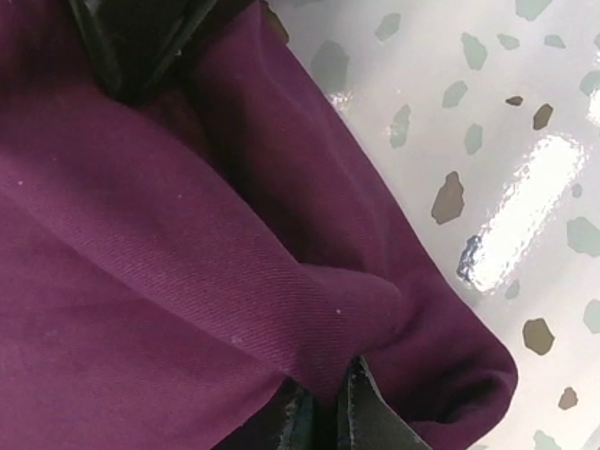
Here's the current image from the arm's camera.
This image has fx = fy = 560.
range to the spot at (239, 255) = 13.2 centimetres
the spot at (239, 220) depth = 13.7 centimetres
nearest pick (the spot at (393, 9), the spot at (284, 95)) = The spot at (284, 95)
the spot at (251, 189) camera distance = 18.1 centimetres
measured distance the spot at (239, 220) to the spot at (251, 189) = 4.5 centimetres
